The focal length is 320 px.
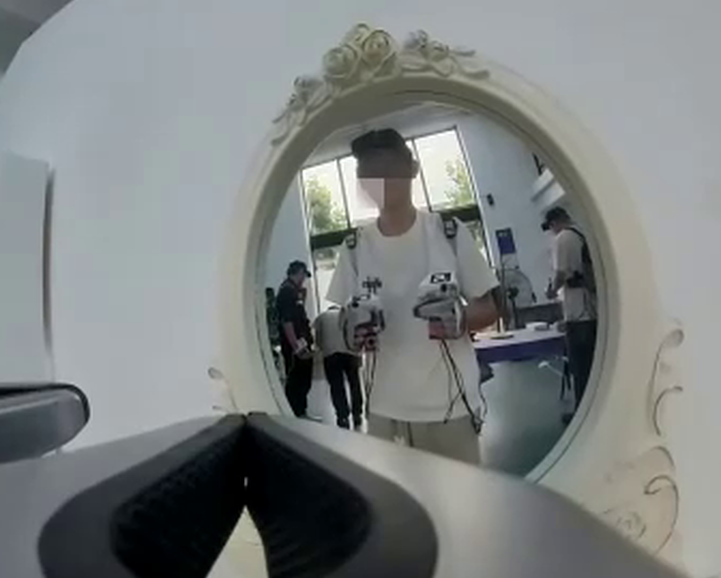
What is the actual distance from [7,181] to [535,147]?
150.4 centimetres

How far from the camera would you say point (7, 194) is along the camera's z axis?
66.3 centimetres

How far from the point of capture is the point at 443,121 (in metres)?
0.43

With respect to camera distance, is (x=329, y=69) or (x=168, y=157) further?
(x=168, y=157)

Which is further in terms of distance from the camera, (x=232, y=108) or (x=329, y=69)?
(x=232, y=108)

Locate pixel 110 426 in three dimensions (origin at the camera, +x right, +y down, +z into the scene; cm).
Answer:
(-55.4, 34.9, 58.1)

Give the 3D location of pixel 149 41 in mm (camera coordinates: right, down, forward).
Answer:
(-521, -675, 588)

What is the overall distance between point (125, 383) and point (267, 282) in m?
0.43

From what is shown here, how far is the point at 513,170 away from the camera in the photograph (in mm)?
410

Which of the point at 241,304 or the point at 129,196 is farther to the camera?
the point at 129,196

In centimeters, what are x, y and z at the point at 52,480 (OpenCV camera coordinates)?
(-6.1, 4.5, 4.4)

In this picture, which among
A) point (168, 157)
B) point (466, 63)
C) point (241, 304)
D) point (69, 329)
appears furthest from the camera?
point (69, 329)

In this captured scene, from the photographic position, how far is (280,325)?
0.48m

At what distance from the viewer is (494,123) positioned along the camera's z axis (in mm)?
407

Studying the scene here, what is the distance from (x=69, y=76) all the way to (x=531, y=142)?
59.77 inches

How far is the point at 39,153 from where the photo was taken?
2.649ft

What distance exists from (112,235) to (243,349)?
46.8 cm

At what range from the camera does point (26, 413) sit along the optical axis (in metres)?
0.08

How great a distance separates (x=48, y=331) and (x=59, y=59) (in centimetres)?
132.1

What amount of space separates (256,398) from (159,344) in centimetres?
24.0

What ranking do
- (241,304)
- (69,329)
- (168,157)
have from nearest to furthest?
(241,304) → (168,157) → (69,329)

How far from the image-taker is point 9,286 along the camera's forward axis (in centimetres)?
68.3

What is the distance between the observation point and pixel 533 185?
403 millimetres
